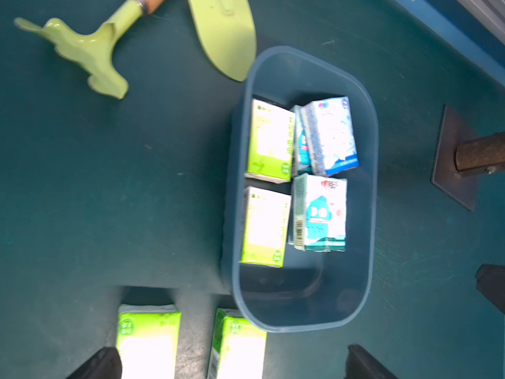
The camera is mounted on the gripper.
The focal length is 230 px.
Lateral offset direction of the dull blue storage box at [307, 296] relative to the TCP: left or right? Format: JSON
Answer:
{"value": "right"}
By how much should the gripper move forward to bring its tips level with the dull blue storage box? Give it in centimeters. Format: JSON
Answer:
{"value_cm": 14.1}
